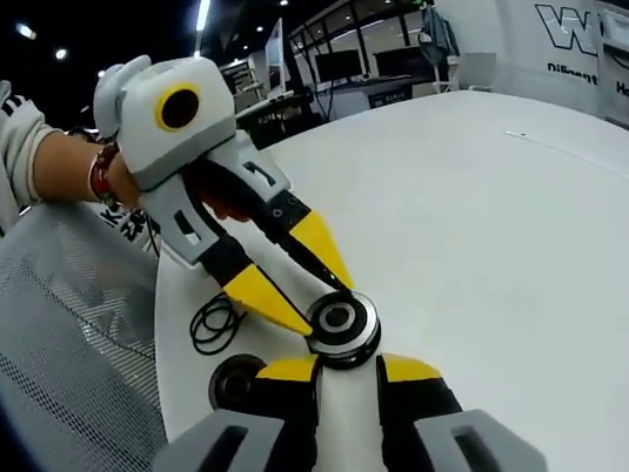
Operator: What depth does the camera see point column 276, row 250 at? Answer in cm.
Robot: ~22.8 centimetres.
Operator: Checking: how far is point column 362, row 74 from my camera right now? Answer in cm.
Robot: ~246.3 centimetres.
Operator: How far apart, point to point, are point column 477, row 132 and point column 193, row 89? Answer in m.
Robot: ~0.444 metres.
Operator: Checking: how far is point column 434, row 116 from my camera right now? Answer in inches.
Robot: ~19.0 inches.
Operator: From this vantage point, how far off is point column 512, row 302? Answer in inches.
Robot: ~4.4 inches.
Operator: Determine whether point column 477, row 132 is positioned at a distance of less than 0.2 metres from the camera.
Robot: No.
